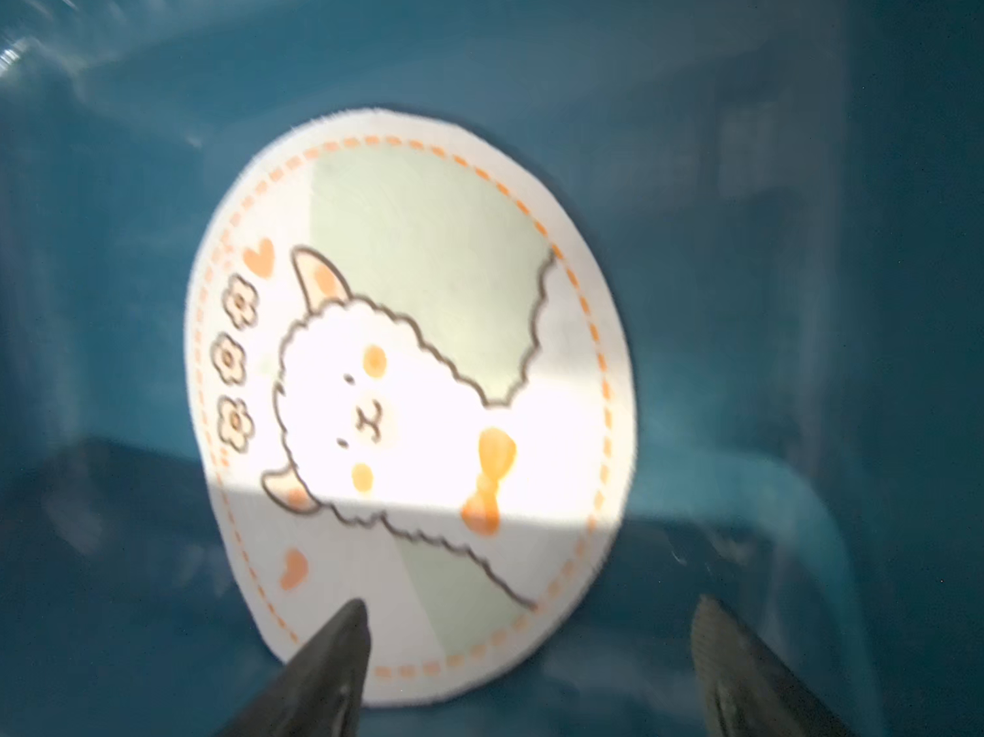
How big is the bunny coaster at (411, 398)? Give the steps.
Real size ≈ 18.2 cm
Opposite edges: (346, 112), (479, 683)
Size in pixels = √((479 − 346)² + (683 − 112)²) = 586 px
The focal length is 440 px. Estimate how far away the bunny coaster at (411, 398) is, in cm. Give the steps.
Distance = focal length × real size / size in pixels = 440 × 18.2 / 586 = 13.7 cm
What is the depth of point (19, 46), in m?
0.18
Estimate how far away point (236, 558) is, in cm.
18.5
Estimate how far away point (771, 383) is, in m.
0.11
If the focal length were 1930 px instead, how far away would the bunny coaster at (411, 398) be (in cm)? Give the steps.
Distance = focal length × real size / size in pixels = 1930 × 18.2 / 586 = 59.9 cm
